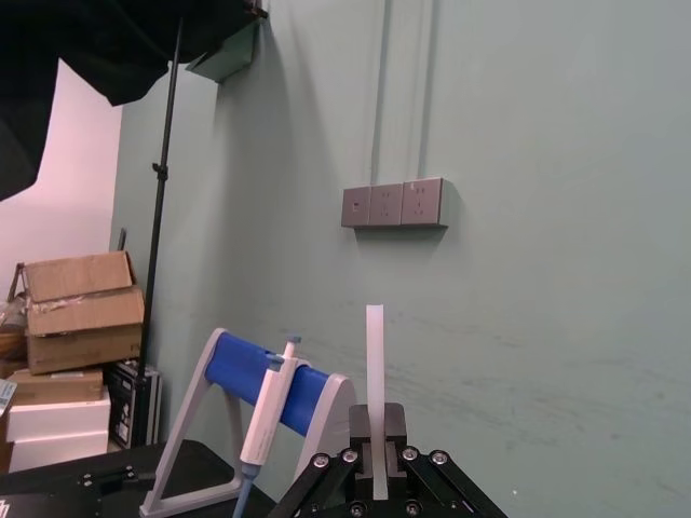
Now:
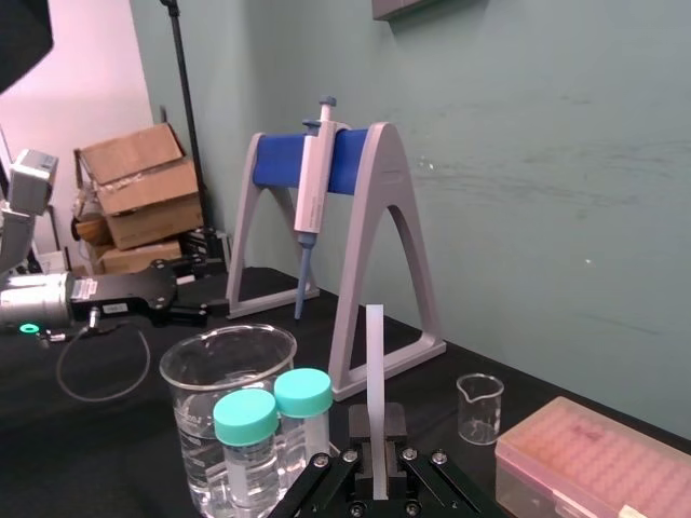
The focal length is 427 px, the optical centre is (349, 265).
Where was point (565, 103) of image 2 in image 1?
[498, 341]
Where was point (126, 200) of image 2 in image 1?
[58, 322]
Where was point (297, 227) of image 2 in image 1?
[243, 457]
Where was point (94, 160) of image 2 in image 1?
[36, 277]
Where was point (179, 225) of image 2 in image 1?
[109, 353]
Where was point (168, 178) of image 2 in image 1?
[111, 305]
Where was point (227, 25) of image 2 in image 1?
[207, 183]
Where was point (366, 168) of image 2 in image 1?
[320, 419]
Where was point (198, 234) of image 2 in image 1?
[127, 367]
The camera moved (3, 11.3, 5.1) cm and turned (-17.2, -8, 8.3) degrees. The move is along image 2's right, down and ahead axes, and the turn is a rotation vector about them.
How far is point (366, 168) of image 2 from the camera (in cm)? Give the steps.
Same point in image 1: (320, 419)
Lens distortion: small
Without the rotation = (320, 419) rotated by (17.2, 8, -8.3) degrees = (392, 283)
Disparity in y = 283 − 168 = 115 px
Pixels from centre = 283 − 265 = 18 px
Depth = (focal length × move down − pixels from centre × move ahead) ÷ disparity = (427 × 11.3 − 18 × 5.1) ÷ 115 = (4825.1 − 91.8) ÷ 115 = 4733.3 ÷ 115 = 41.2 cm
